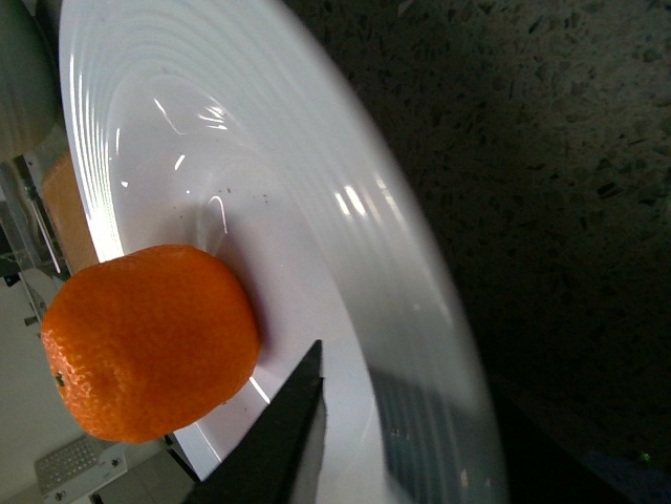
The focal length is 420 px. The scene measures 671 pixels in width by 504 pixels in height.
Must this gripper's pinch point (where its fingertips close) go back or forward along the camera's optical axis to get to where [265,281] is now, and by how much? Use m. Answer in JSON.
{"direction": "forward", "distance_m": 0.045}

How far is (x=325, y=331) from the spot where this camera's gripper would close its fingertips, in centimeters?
3.0

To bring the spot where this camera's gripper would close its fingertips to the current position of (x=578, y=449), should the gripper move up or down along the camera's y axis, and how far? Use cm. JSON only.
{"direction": "down", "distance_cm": 1.8}

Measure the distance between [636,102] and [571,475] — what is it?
55mm

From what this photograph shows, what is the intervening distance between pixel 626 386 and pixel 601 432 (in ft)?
0.043

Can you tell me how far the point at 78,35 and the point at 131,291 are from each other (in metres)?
0.077

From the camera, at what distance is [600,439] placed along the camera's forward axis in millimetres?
83

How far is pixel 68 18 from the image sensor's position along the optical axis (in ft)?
0.386

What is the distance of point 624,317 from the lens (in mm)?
72

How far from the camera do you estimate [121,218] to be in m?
0.180

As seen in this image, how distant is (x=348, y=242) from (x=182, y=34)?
0.172 ft

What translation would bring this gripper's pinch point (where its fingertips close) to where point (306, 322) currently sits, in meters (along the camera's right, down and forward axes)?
(-0.017, -0.001, 0.035)

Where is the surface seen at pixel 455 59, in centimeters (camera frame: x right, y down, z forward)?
(2.3, -3.7, 7.8)

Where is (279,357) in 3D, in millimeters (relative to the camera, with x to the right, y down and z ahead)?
(-21, 38, 156)

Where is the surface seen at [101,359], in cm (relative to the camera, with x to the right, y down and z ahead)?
(-7.0, 3.0, 12.3)

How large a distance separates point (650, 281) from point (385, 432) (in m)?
0.050

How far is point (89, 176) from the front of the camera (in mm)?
179

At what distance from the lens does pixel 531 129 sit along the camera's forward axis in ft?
0.238

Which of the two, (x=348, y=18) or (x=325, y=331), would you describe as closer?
(x=348, y=18)

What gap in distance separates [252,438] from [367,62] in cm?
8.0

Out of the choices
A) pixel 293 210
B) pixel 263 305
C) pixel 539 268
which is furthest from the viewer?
pixel 263 305

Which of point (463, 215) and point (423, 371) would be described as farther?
point (463, 215)

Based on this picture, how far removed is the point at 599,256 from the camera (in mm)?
71

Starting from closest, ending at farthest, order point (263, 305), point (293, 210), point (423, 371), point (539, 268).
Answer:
point (423, 371) < point (539, 268) < point (293, 210) < point (263, 305)

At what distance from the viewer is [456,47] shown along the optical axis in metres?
0.078

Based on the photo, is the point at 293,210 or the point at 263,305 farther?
the point at 263,305

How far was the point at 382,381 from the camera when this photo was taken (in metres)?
0.066
